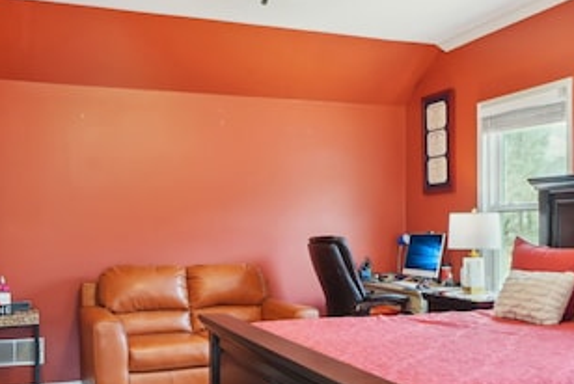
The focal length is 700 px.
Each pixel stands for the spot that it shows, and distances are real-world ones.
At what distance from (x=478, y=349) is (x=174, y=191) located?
340cm

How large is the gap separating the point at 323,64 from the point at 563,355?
3.60 metres

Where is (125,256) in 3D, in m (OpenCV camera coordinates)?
(-1.22, 0.50, 5.40)

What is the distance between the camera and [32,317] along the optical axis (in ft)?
15.6

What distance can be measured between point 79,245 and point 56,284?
0.33 m

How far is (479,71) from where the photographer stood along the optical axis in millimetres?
5158

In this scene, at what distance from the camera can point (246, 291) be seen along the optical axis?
543cm

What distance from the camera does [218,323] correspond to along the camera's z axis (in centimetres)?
333

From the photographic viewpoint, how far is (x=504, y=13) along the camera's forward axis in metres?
4.79

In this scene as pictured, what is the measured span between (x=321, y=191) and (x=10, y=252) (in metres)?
2.47

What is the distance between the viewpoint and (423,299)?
462 centimetres

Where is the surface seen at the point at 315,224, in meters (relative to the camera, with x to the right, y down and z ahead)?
(0.25, 0.28, 5.95)

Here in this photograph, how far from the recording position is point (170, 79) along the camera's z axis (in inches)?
214

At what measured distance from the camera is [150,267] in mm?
5297

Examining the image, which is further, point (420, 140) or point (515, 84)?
point (420, 140)

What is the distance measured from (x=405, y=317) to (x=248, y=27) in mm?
2566

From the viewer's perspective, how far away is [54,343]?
5.21 m

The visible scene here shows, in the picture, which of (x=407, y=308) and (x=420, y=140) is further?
(x=420, y=140)

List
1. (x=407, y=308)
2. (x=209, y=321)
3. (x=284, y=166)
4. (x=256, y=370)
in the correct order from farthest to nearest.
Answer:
(x=284, y=166)
(x=407, y=308)
(x=209, y=321)
(x=256, y=370)

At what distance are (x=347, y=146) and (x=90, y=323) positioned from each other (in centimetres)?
262

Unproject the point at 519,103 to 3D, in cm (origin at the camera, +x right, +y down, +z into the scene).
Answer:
(156, -59, 470)

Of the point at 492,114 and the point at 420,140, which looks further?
the point at 420,140

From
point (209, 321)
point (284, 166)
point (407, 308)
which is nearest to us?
point (209, 321)
